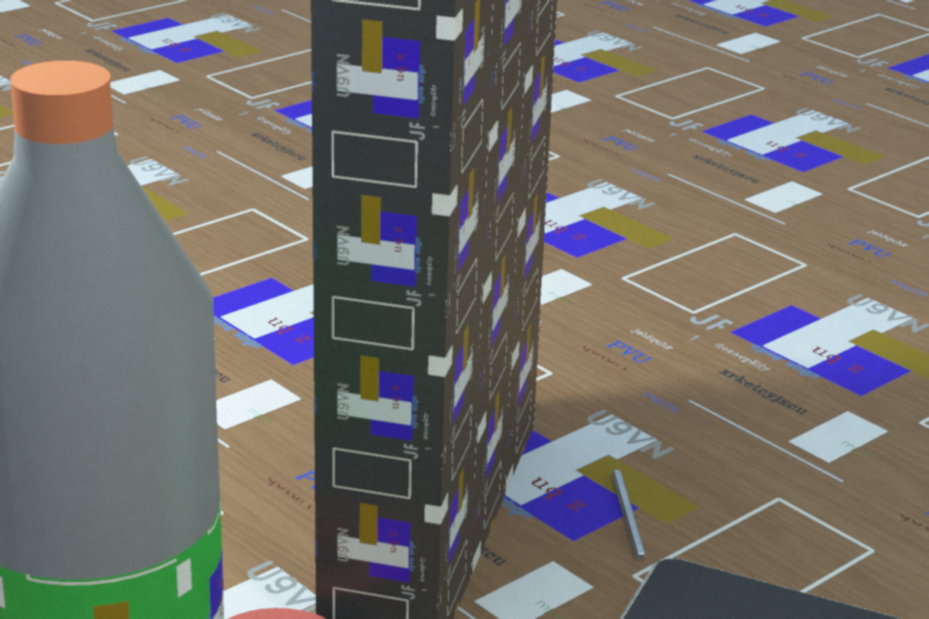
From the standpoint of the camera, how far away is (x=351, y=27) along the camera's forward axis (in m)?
0.703

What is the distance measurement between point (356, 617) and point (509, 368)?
15.0 centimetres

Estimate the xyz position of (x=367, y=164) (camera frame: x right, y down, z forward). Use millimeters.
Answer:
(-38, -56, 727)

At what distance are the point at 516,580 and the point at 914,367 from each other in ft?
1.048

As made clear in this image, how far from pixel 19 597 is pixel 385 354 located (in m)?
0.200

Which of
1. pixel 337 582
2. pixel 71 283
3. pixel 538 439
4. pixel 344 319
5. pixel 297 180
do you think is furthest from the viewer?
pixel 297 180

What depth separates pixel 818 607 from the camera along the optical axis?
33.70 inches

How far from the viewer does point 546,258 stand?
119.2 cm

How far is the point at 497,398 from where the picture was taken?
2.912 ft

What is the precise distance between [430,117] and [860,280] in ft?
1.757

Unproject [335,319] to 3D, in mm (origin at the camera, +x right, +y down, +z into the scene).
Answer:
(-52, 4, 762)

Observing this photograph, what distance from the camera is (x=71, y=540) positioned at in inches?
23.77

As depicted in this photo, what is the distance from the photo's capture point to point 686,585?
868 mm

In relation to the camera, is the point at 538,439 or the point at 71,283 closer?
the point at 71,283

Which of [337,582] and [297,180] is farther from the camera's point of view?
[297,180]

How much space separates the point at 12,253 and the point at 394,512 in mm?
265

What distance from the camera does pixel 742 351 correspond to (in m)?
1.089

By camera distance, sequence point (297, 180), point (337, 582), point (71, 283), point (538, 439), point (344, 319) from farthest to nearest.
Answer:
point (297, 180) → point (538, 439) → point (337, 582) → point (344, 319) → point (71, 283)

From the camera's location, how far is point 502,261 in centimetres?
85.2

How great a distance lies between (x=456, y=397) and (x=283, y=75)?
0.727 m

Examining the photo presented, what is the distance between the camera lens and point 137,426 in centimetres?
59.3

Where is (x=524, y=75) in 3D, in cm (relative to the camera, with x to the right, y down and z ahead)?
(2.7, -10.5, 84.3)

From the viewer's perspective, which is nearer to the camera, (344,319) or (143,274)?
(143,274)
